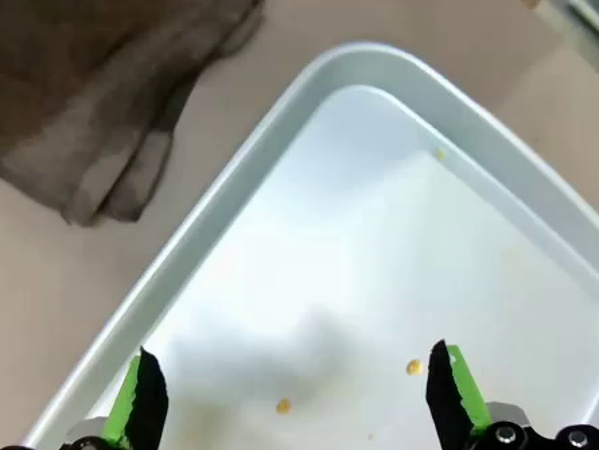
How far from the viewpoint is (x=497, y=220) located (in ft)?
0.918

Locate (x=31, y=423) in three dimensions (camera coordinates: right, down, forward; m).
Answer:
(-0.140, 0.106, 0.218)

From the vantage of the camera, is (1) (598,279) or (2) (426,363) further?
(1) (598,279)

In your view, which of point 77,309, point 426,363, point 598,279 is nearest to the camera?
point 77,309

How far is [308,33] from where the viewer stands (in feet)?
0.911

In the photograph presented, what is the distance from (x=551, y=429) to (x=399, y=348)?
0.410ft

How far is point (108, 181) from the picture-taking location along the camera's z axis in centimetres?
22.7

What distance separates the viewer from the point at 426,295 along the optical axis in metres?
0.265

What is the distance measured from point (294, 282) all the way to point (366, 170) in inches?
2.88

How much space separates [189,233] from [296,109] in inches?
3.32

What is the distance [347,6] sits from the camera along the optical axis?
0.936 ft

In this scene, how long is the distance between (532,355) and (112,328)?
23.8cm

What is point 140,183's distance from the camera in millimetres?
238

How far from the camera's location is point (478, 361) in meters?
0.265

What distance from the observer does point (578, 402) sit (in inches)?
10.79

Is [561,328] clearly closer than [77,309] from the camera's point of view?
No

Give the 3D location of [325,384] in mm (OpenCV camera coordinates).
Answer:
(14, 83, 248)

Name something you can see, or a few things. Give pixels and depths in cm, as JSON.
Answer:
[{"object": "tray", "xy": [364, 53], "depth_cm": 25.4}]
